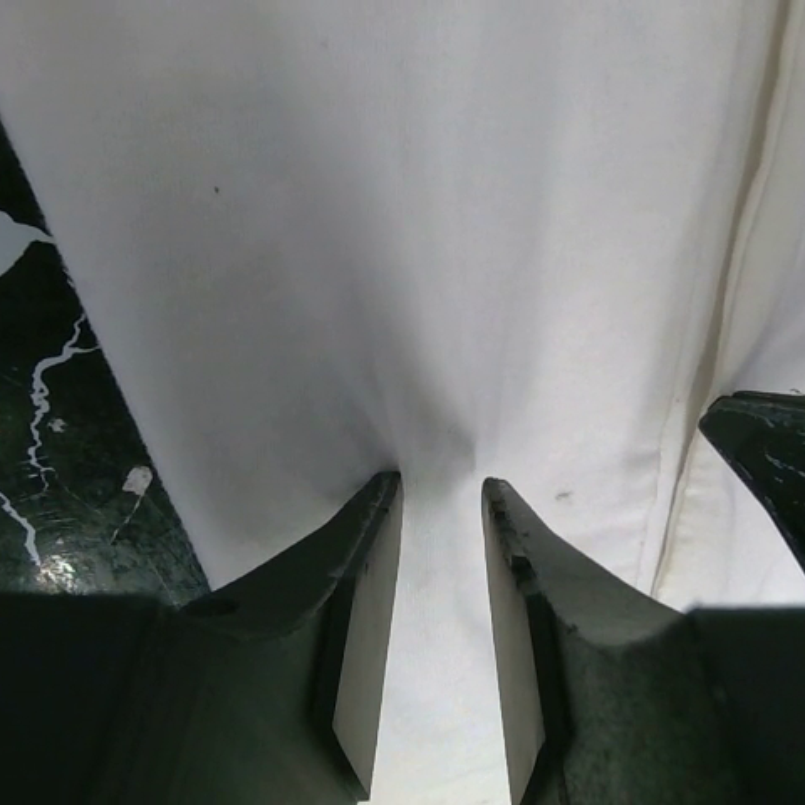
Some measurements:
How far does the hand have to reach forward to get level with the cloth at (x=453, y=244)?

0.8 in.

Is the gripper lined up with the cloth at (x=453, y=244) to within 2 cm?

No

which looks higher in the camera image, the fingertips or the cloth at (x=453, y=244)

The cloth at (x=453, y=244).

